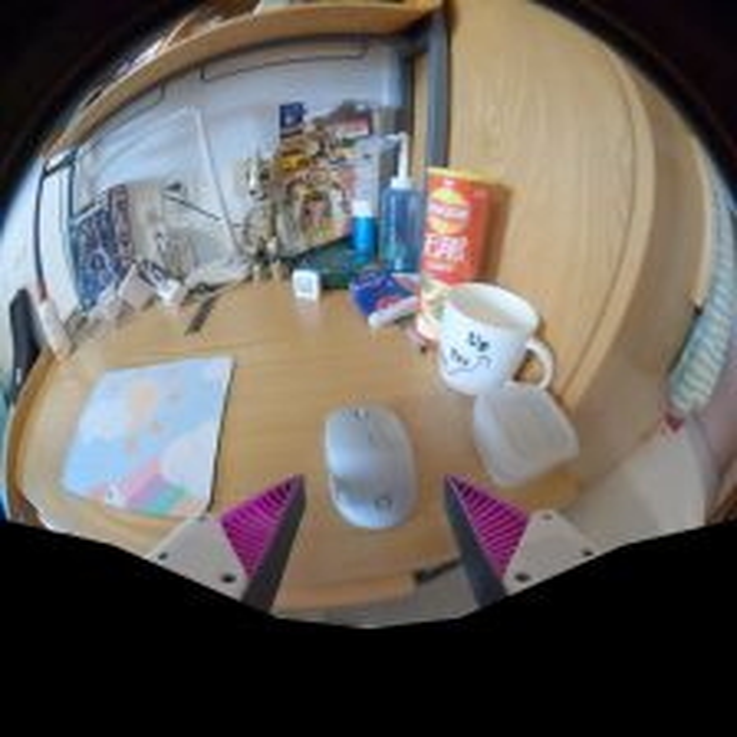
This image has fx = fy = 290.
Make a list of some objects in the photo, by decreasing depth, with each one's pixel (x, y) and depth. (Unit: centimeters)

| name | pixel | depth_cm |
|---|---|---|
| gold robot figurine | [264, 228] | 46.4 |
| white power adapter | [136, 291] | 42.5 |
| white power adapter | [169, 287] | 41.9 |
| blue pump bottle | [403, 208] | 41.8 |
| blue snack packet | [380, 297] | 40.0 |
| red chip canister | [458, 202] | 23.4 |
| white mug | [488, 330] | 22.5 |
| clear plastic container | [518, 432] | 19.7 |
| white computer mouse | [373, 475] | 18.7 |

